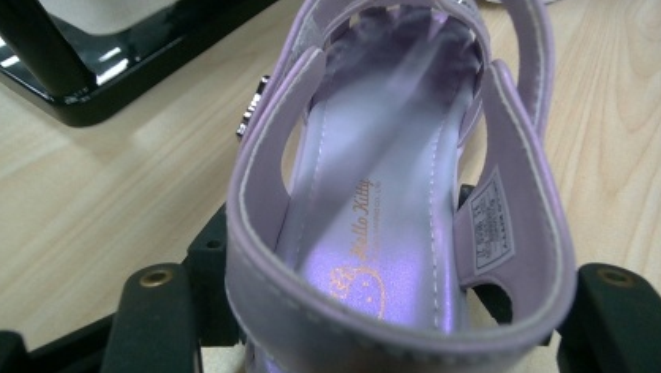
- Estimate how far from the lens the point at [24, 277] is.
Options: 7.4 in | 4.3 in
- 4.3 in
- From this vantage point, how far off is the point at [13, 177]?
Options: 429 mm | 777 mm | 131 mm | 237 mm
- 131 mm
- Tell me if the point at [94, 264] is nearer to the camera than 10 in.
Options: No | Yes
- Yes
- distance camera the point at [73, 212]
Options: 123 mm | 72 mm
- 123 mm
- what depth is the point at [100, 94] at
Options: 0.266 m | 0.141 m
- 0.141 m
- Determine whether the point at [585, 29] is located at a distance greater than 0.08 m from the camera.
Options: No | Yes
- Yes
